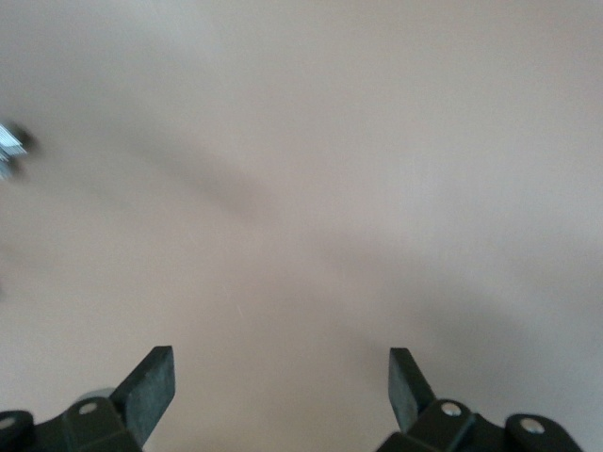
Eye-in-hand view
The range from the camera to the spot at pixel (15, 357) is 37.3 cm.
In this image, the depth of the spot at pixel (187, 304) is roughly 36.1 cm.
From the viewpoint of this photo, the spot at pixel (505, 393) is 39.5 cm away.
